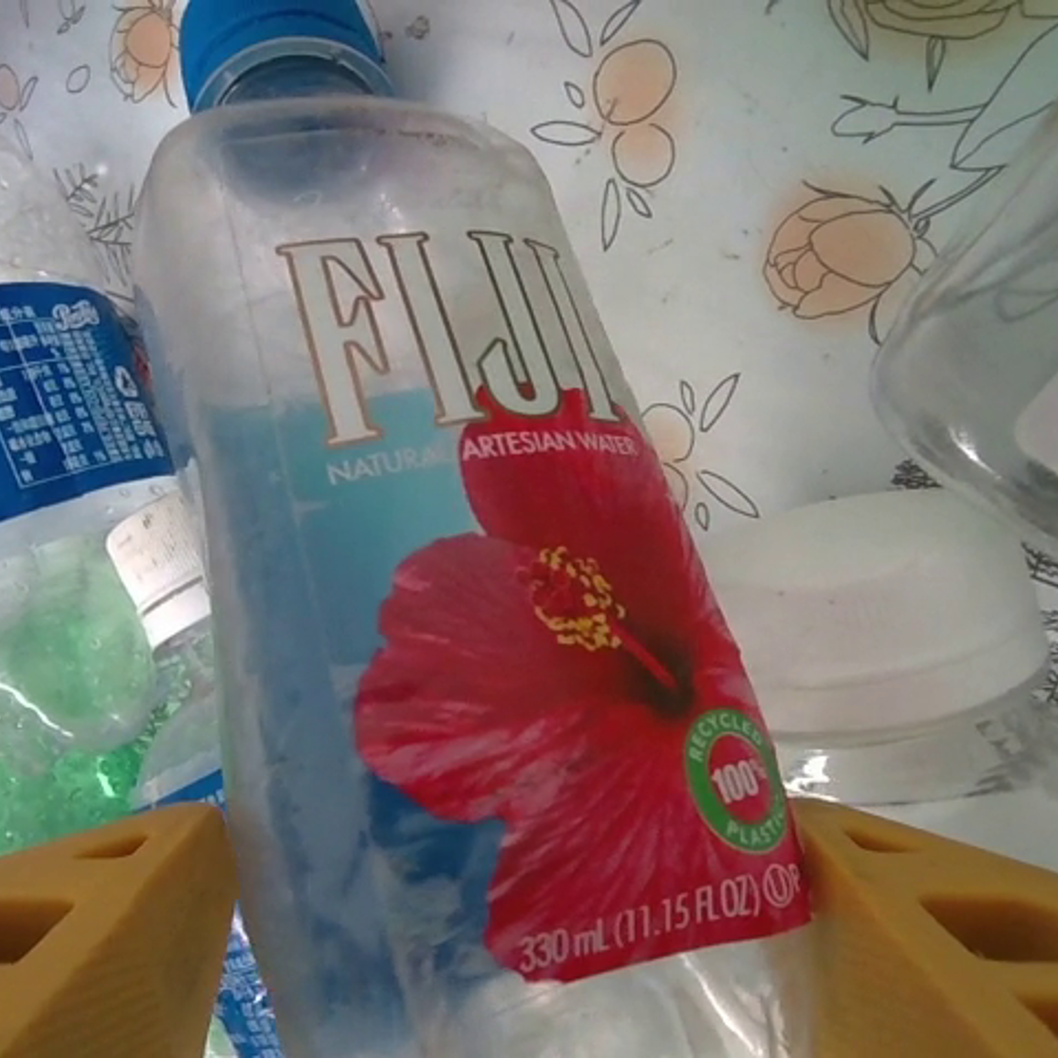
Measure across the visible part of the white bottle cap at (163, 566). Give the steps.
Physical span: about 2.0 cm
Opposite edges: (139, 512), (190, 624)
Span in the image = sqrt((190 - 139)^2 + (624 - 512)^2) = 123 px
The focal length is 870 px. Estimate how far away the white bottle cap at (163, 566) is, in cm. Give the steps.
Depth = focal length * physical span / span in the image = 870 * 2.0 / 123 = 14.1 cm
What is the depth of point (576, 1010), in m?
0.067
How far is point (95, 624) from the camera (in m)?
0.160
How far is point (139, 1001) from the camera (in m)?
0.071
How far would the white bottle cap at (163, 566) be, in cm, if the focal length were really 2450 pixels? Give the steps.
Depth = focal length * physical span / span in the image = 2450 * 2.0 / 123 = 39.8 cm
